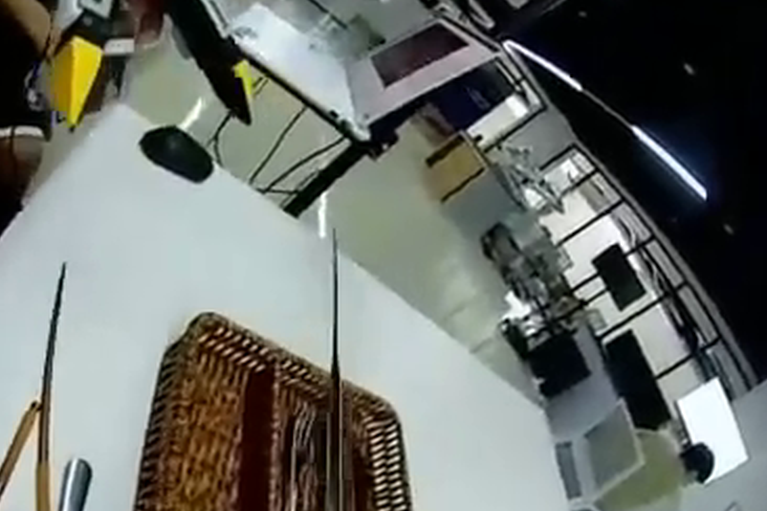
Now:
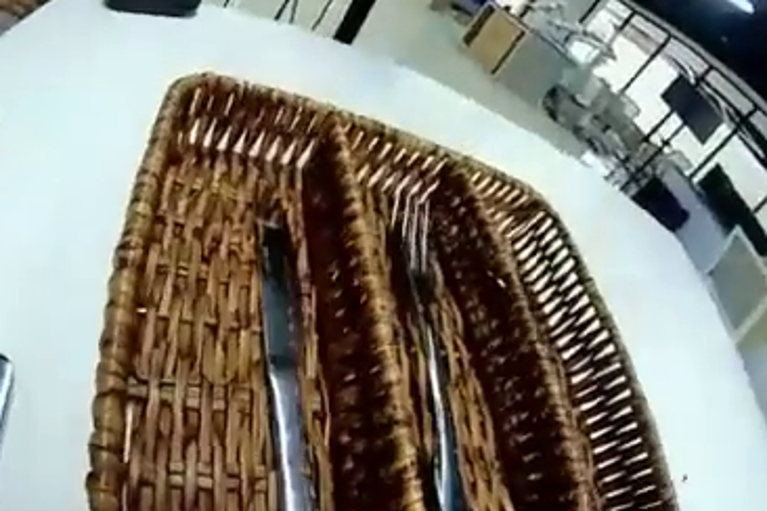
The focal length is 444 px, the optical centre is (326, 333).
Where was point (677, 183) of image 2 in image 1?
[587, 341]
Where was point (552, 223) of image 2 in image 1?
[395, 427]
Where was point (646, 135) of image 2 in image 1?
[571, 289]
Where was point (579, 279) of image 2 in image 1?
[399, 469]
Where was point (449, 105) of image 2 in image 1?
[368, 296]
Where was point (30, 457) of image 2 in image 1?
out of view
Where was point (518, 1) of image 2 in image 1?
[490, 134]
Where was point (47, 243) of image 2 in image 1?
[105, 396]
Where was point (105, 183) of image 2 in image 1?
[138, 357]
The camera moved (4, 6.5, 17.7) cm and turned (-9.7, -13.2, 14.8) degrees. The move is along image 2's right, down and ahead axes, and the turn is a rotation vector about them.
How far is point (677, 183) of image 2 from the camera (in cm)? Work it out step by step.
Match in image 1: (587, 341)
Lens distortion: too large to triangulate
Depth by eye ~ 275.5 cm
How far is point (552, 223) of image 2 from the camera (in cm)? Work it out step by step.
Match in image 1: (395, 427)
Lens distortion: too large to triangulate
Depth by eye ~ 27.1 cm
